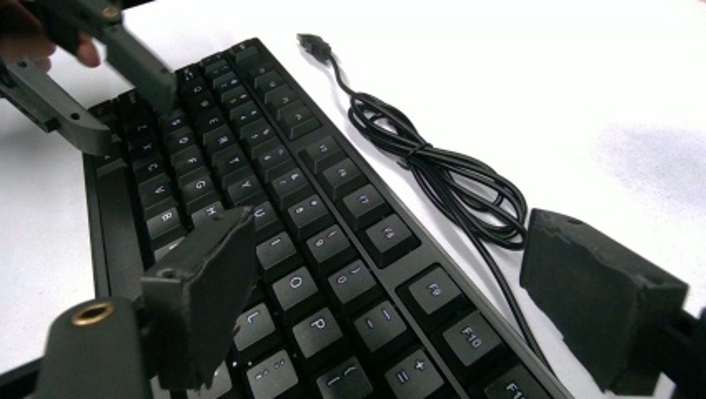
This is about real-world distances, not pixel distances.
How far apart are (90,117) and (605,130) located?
245 millimetres

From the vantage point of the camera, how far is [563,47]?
23.5 centimetres

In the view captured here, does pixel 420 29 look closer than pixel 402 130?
No

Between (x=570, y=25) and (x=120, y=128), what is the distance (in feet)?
0.99

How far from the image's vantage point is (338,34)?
0.930ft

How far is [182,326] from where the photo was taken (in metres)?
0.07

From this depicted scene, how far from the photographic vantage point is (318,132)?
0.614ft

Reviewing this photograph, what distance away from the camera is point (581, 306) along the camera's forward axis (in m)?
0.07

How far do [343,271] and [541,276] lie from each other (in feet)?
0.22

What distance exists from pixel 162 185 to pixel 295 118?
0.242 feet

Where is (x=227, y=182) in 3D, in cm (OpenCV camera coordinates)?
(-5.9, -0.8, 17.2)

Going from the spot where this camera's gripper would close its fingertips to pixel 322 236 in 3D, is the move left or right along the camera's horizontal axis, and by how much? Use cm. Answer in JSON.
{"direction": "left", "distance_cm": 2.1}

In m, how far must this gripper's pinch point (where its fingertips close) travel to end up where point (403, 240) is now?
0.03

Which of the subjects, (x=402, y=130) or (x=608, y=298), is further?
(x=402, y=130)

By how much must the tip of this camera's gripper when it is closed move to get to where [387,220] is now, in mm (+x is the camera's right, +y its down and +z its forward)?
(5, 2, 31)

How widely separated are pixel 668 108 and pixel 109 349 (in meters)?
0.26

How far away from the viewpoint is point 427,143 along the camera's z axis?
180 millimetres

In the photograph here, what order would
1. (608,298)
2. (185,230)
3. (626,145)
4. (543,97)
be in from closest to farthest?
(608,298), (185,230), (626,145), (543,97)

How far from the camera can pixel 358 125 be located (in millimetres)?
204

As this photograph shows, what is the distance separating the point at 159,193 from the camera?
17.4 cm

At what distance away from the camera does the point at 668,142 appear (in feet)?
0.58

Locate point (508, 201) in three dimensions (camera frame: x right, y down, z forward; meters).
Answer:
(0.068, 0.001, 0.159)

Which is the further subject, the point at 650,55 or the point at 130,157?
the point at 650,55

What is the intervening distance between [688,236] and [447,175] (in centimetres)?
10.0

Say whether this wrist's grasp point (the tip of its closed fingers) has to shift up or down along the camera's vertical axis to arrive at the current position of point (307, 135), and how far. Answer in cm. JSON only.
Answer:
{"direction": "up", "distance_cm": 4.0}

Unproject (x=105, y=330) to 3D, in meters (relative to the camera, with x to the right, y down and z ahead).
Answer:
(-0.039, 0.021, 0.057)

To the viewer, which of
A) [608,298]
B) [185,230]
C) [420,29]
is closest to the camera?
[608,298]
